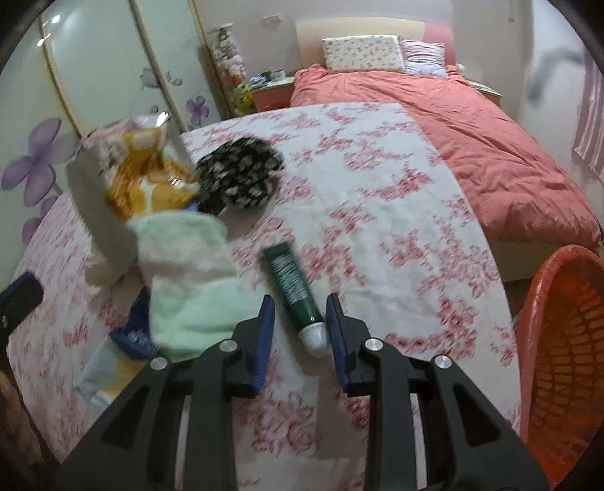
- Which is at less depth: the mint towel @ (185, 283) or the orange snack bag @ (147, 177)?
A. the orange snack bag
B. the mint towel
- B.
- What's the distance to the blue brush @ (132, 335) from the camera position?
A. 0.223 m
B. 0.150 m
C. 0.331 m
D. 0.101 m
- D.
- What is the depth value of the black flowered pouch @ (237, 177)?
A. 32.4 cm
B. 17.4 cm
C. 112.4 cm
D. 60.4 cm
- B.
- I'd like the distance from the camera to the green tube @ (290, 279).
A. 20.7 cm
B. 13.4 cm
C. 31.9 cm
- B.
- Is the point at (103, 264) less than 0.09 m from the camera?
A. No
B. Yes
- A.
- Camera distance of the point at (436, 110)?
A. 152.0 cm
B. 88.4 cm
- B.
